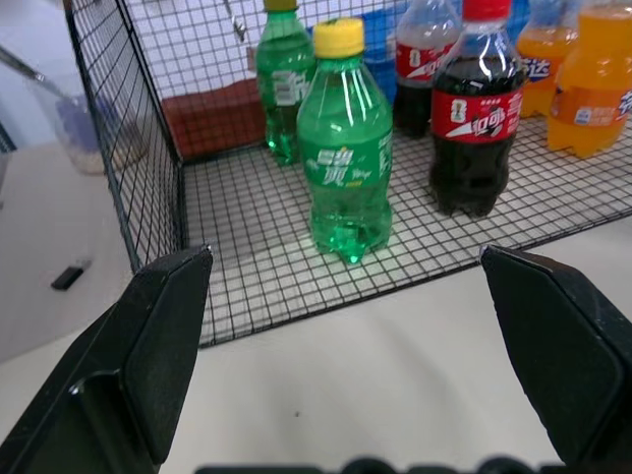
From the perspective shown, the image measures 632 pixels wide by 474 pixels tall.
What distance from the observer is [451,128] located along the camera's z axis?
0.283m

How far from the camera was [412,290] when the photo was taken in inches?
10.87

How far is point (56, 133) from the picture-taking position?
474mm

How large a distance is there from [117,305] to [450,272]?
250 millimetres

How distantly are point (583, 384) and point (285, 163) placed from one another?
38.8cm

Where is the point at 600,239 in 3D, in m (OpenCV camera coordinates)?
(0.205, 0.002, 0.286)

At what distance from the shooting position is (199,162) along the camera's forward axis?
0.466 m

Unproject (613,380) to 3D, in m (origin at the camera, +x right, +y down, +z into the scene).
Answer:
(0.046, 0.022, 0.061)

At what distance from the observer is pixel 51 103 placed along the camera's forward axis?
44.4 centimetres

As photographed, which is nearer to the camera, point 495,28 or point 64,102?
point 495,28

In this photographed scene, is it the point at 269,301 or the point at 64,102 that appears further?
the point at 64,102

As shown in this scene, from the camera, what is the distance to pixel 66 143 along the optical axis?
0.479 metres

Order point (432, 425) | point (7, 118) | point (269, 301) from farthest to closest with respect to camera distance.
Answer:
point (7, 118)
point (269, 301)
point (432, 425)

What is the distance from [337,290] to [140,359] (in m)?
0.227

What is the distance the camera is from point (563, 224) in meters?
0.304

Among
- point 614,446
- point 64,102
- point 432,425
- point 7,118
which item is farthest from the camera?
point 7,118

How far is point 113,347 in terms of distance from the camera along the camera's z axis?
0.062m

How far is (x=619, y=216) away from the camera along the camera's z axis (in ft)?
0.993

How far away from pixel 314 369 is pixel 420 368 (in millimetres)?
61

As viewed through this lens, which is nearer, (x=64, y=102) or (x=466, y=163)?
(x=466, y=163)

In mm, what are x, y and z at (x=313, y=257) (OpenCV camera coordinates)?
(-2, 16, 315)

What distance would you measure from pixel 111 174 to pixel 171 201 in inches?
7.43

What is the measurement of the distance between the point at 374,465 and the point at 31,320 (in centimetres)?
34.4
